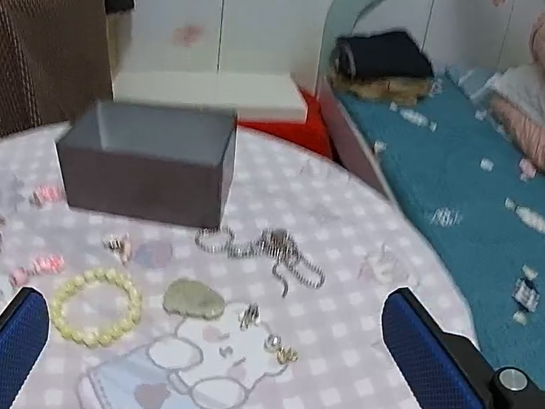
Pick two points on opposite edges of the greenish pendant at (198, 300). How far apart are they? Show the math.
Real size: about 4.4 cm
Edge pixels: (164, 292), (224, 307)
Size in pixels = sqrt((224 - 164)^2 + (307 - 292)^2) = 62 px
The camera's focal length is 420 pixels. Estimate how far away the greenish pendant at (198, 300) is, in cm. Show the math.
Depth = focal length * real size / size in pixels = 420 * 4.4 / 62 = 29.8 cm
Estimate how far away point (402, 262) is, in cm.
32.5
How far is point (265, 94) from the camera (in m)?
1.35
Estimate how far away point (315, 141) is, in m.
1.29
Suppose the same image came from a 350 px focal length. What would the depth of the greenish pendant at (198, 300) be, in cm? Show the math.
Depth = focal length * real size / size in pixels = 350 * 4.4 / 62 = 24.8 cm
